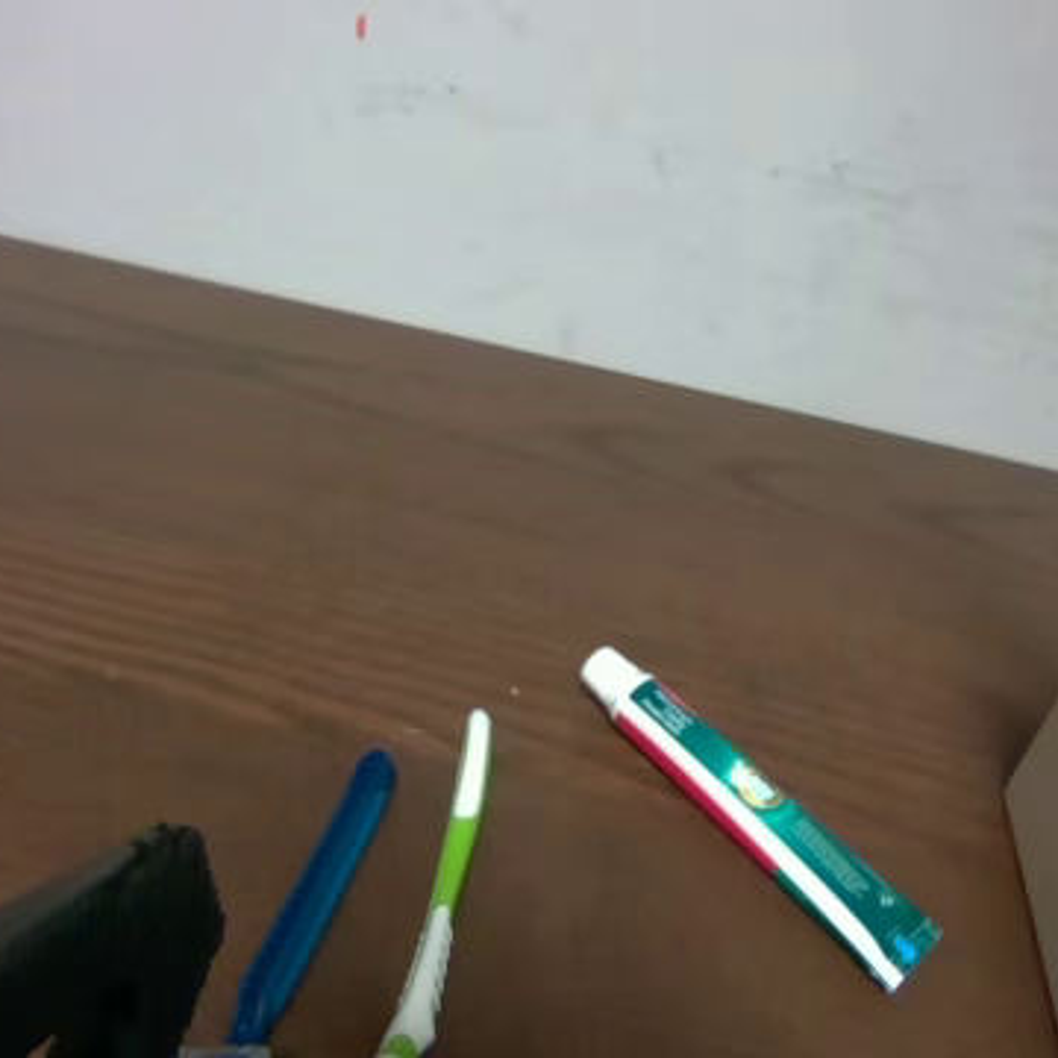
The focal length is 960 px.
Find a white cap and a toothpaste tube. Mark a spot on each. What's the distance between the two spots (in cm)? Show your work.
White cap: at (609, 674), depth ~ 34.2 cm
Toothpaste tube: at (868, 915), depth ~ 28.6 cm
Difference across the image ~ 10.3 cm
Depth difference = 34.2 - 28.6 = 5.6 cm
Straight-line distance = sqrt(difference across the image**2 + depth difference**2) = sqrt(10.3**2 + 5.6**2) = 11.7 cm
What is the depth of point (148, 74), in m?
0.54
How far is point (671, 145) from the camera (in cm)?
53.7
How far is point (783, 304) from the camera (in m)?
0.58
